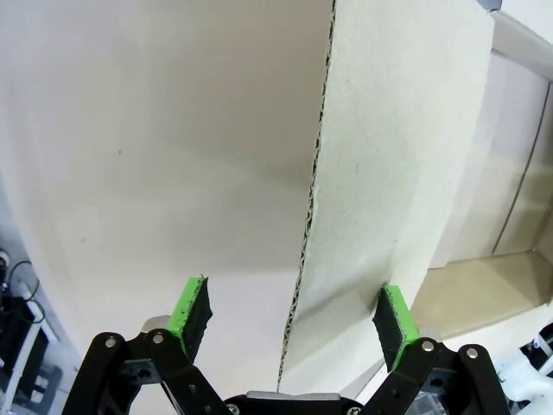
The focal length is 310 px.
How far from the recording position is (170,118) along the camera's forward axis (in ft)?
0.714

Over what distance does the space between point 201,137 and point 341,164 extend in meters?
0.156

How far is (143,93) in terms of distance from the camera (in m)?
0.205

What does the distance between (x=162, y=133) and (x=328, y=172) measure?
0.547ft

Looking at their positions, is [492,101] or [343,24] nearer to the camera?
[343,24]

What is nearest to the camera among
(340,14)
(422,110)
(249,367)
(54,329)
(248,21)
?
(340,14)

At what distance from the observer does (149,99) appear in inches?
8.17

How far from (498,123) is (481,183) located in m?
0.070

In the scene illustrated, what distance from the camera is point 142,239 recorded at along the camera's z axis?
0.863 ft

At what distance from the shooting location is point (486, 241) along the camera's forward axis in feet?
1.104

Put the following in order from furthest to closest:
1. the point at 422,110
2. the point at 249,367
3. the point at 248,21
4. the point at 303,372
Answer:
the point at 249,367 → the point at 248,21 → the point at 303,372 → the point at 422,110

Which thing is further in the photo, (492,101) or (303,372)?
(492,101)

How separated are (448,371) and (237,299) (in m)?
0.250

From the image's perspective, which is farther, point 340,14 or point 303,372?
point 303,372

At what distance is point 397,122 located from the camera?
103mm

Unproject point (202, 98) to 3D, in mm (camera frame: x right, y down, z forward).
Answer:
(-54, -83, 215)

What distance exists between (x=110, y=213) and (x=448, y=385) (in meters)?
0.266

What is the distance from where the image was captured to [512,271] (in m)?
0.322

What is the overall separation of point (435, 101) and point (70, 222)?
0.947ft

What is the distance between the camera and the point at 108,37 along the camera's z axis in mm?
178

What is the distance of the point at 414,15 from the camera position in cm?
8.6

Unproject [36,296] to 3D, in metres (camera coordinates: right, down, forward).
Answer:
(-1.301, 0.455, 1.299)

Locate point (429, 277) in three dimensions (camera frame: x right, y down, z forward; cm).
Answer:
(16.8, 7.2, 31.3)
